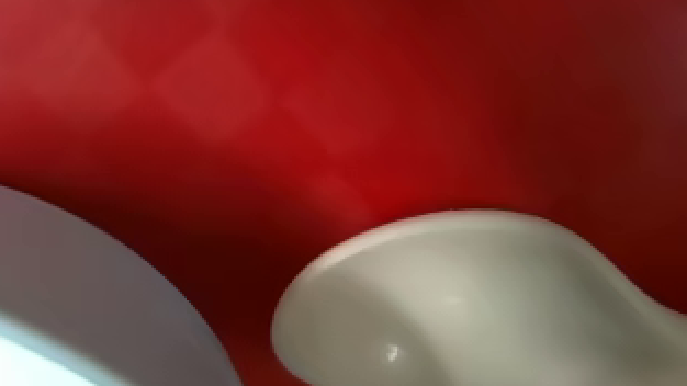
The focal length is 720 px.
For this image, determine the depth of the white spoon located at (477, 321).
10.3 cm
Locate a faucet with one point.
I don't see a faucet.
